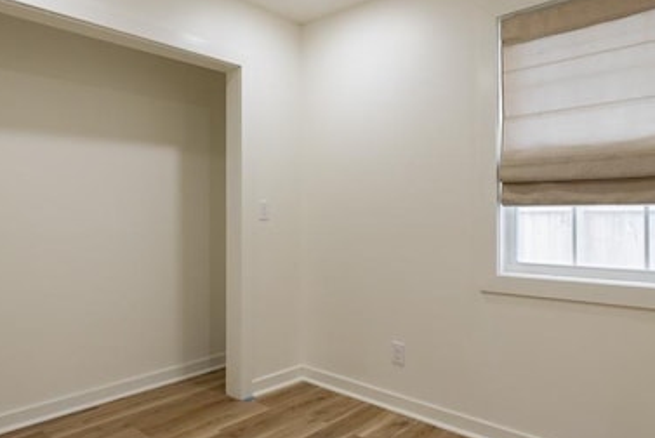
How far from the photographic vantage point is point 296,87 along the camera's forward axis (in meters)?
3.52

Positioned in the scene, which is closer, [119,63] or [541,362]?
[541,362]

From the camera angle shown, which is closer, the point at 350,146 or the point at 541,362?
the point at 541,362

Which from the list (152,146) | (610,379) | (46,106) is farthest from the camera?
(152,146)

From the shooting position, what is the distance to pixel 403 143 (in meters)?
3.01

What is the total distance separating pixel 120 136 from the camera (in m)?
3.18

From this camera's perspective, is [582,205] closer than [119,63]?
Yes

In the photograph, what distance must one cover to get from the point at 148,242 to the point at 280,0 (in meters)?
1.85

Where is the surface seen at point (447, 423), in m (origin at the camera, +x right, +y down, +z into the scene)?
(0.67, 1.15, 2.83)

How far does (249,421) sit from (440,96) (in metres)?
2.18

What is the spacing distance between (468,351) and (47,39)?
9.97ft

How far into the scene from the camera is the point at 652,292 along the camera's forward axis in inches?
86.8

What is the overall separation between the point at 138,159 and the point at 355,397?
2.17 m

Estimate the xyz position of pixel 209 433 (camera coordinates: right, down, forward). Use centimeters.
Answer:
(-66, 119, 268)

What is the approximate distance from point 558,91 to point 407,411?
197 cm

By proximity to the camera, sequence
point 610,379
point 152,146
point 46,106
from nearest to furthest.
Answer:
point 610,379, point 46,106, point 152,146

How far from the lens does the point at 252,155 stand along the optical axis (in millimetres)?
3212

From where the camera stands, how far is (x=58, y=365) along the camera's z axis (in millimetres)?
2865

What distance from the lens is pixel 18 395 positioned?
270 cm

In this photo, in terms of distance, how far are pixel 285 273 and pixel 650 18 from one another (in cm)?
245

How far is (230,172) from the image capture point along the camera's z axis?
320 centimetres

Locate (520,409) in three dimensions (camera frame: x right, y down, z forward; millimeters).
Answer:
(971, 967, 2578)

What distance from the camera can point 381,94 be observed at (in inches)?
122
